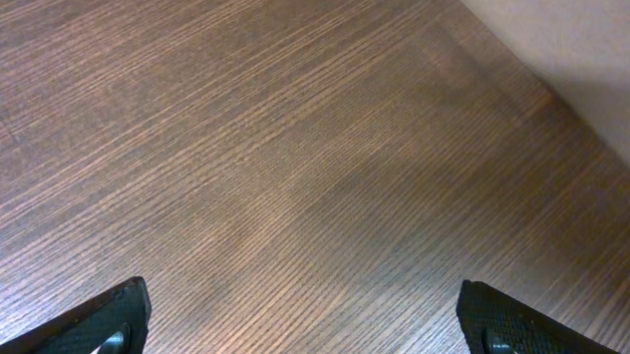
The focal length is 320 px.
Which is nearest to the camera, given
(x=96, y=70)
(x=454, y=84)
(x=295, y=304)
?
(x=295, y=304)

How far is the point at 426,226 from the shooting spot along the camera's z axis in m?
0.21

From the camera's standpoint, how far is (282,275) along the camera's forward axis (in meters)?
0.19

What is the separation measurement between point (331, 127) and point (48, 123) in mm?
177

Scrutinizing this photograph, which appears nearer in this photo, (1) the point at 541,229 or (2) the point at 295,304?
(2) the point at 295,304

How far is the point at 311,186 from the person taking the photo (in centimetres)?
20.8

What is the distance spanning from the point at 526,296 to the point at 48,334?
24.3 centimetres

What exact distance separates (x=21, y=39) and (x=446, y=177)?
295 millimetres

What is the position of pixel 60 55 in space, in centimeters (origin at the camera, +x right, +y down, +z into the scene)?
(-16.6, -7.9, 20.7)

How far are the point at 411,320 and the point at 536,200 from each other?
0.13 metres

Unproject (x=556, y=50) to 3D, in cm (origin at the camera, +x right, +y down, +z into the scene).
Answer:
(17.8, -9.3, 23.7)

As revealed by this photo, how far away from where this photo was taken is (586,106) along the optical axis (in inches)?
9.61

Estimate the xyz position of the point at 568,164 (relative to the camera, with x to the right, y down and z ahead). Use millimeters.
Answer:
(189, -10, 241)

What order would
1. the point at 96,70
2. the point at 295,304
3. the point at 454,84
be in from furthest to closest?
the point at 454,84 > the point at 96,70 > the point at 295,304

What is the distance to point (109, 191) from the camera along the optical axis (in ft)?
0.62

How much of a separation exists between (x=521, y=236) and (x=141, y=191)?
0.25 m

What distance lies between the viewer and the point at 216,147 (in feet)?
0.68

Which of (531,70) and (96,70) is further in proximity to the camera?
(531,70)

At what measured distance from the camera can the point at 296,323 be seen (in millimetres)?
185

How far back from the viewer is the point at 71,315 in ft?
0.22

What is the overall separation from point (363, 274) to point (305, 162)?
0.260 feet

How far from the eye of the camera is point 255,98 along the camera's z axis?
0.22 metres

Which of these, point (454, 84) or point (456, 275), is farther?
point (454, 84)
